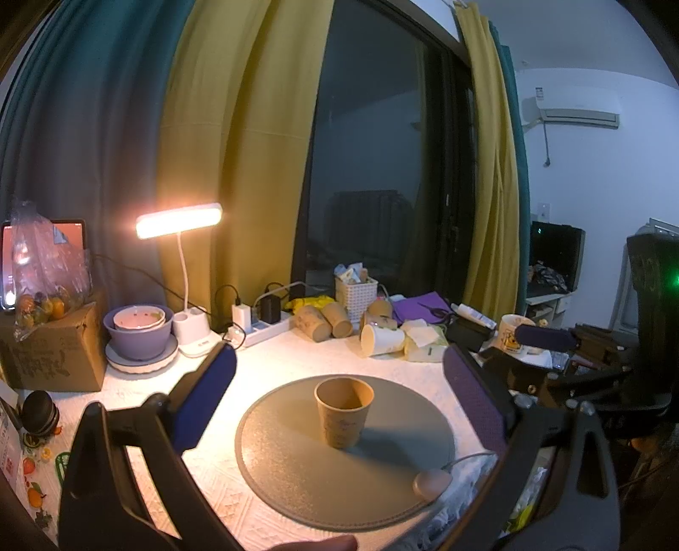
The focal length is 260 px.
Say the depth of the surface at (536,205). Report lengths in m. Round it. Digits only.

1.78

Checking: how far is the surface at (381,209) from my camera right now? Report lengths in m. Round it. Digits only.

1.21

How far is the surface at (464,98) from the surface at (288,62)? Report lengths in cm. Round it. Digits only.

122

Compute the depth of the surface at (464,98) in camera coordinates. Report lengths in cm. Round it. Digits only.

118

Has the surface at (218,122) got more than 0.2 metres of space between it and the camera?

Yes

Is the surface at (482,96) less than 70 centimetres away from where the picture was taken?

No

